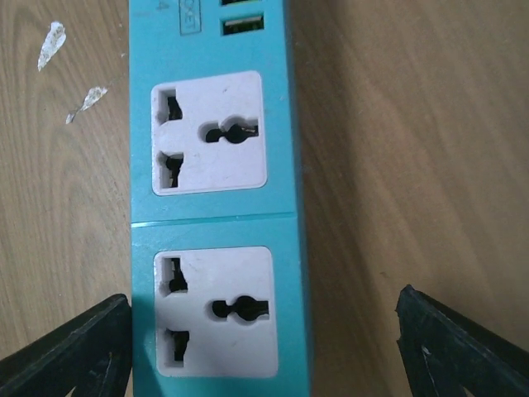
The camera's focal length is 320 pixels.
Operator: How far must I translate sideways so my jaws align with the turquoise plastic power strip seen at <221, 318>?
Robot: 1.3cm left
